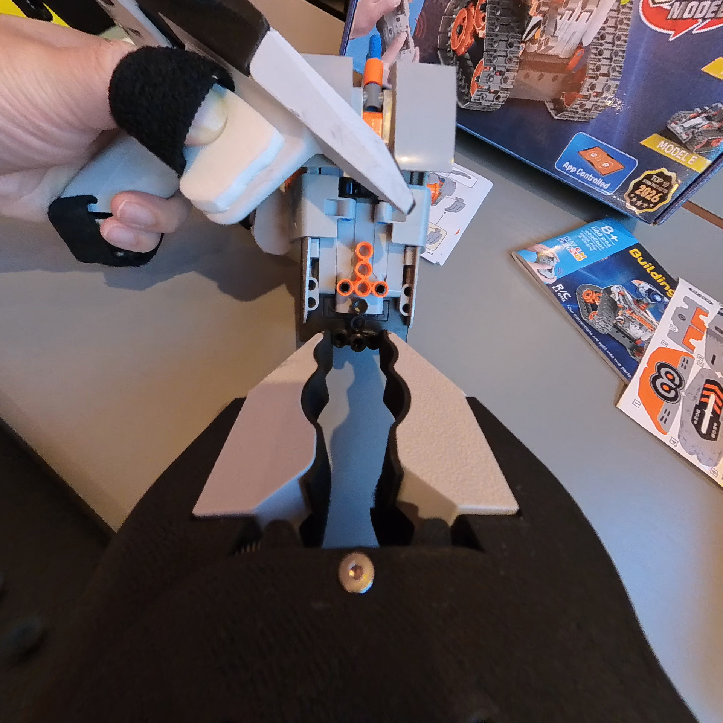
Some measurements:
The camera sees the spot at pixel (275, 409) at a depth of 4 inches.
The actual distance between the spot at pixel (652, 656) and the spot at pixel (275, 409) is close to 3 inches.
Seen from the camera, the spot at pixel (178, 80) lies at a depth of 4 inches.
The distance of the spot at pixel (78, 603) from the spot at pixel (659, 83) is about 17 inches.
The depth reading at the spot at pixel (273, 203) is 7 inches.
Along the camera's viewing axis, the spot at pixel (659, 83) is 8 inches out.
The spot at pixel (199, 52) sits 4 inches from the camera.
